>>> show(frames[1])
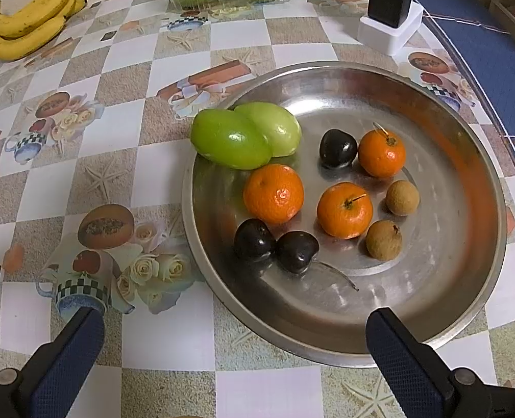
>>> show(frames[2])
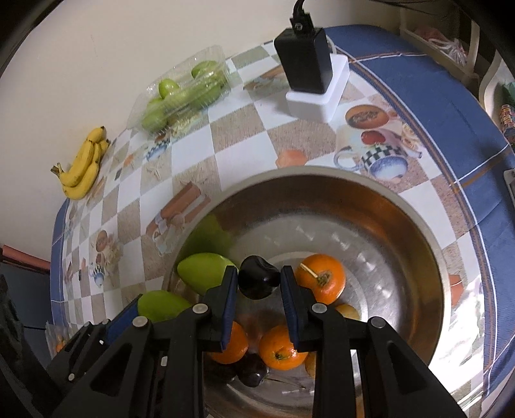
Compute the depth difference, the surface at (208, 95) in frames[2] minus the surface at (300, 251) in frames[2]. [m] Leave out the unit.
0.080
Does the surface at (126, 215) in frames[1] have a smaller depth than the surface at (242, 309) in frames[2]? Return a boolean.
False
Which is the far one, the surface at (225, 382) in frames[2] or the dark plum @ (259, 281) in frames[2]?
surface at (225, 382) in frames[2]
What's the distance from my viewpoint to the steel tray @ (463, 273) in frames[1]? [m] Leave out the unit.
0.185
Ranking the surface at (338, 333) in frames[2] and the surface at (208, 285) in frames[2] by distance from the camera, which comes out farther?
surface at (208, 285) in frames[2]
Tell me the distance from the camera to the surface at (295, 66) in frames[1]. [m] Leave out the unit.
0.246
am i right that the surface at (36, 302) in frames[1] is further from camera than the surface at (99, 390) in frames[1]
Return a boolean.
True
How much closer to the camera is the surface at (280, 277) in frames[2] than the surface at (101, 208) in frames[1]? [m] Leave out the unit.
0.117
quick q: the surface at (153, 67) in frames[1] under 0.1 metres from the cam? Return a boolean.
False
